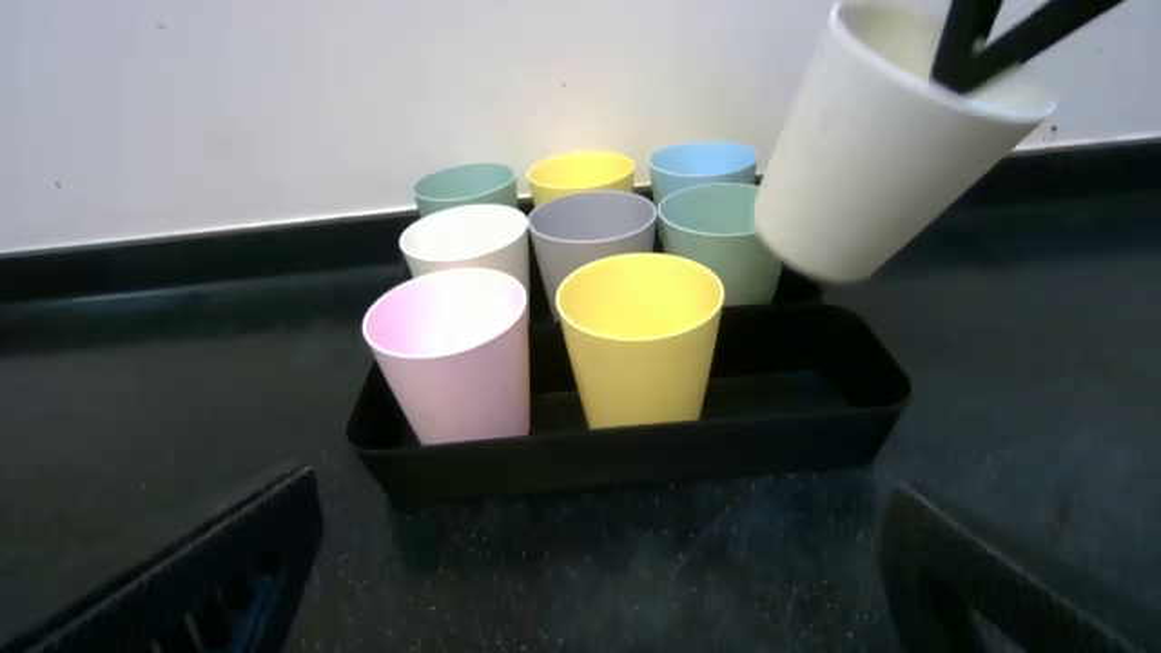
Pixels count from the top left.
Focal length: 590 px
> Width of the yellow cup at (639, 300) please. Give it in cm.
Around 7.5 centimeters
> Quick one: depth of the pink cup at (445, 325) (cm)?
Around 35.7 centimeters
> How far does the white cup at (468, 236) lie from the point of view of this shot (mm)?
Around 432 millimeters
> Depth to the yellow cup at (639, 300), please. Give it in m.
Around 0.366 meters
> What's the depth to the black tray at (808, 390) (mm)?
Around 382 millimeters
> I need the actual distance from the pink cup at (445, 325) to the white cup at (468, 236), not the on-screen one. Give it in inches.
Around 3.9 inches
